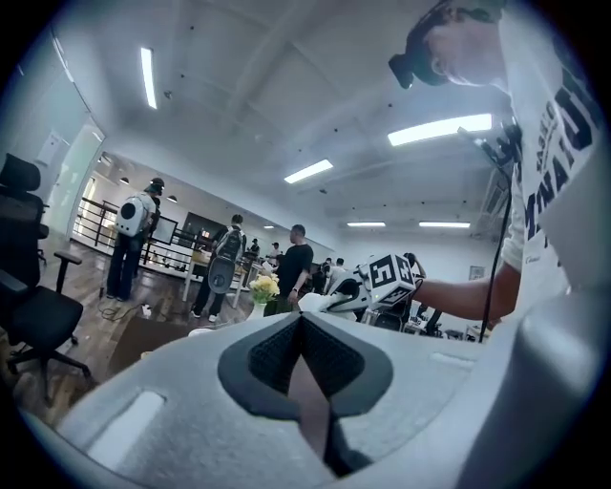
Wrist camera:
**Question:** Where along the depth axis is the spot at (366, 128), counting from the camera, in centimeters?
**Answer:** It's about 206 centimeters away.

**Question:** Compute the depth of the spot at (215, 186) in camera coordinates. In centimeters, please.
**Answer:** Depth: 302 centimeters.

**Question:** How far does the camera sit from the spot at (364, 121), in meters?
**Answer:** I'd estimate 1.95 meters.

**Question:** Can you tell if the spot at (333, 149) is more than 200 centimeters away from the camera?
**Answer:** yes

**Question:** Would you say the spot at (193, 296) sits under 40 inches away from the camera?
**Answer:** no

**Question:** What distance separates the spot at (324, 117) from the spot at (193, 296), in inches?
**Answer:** 161 inches or so.

